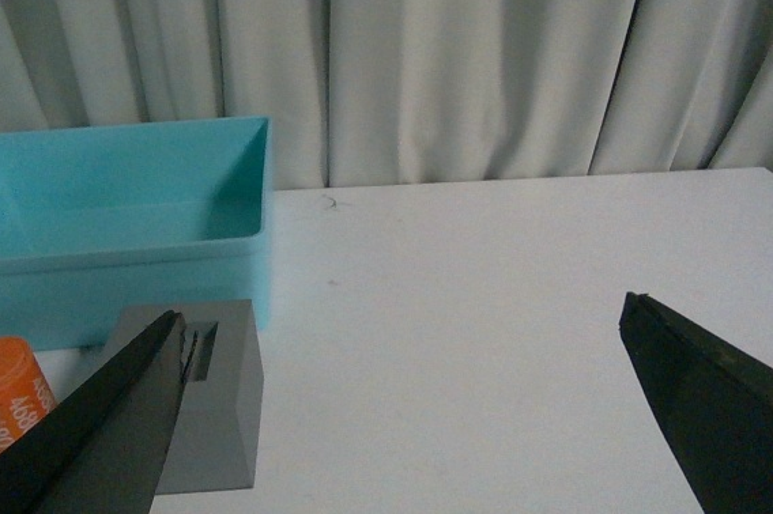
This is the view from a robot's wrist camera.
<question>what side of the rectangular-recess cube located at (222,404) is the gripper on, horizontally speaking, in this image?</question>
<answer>Right.</answer>
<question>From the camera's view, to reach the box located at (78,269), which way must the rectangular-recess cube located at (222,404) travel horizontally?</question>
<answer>Left.</answer>
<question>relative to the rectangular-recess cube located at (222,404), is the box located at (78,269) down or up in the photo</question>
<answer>Up.</answer>
